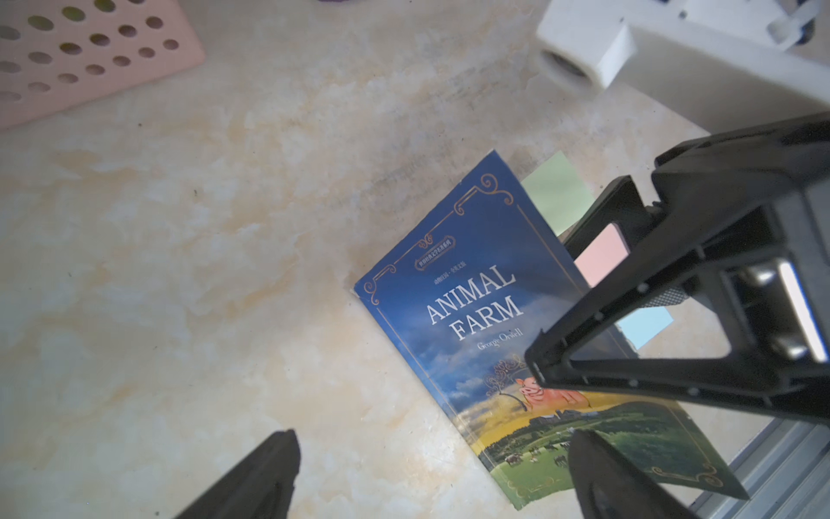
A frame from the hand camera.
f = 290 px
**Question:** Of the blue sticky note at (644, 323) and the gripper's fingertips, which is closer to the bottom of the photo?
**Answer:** The gripper's fingertips

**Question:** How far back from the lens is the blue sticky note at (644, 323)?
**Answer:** 26.1 centimetres

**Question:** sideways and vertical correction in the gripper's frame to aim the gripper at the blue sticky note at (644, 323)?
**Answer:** Right 20.4 centimetres; down 7.5 centimetres

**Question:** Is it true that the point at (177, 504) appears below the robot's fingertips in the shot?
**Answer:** Yes

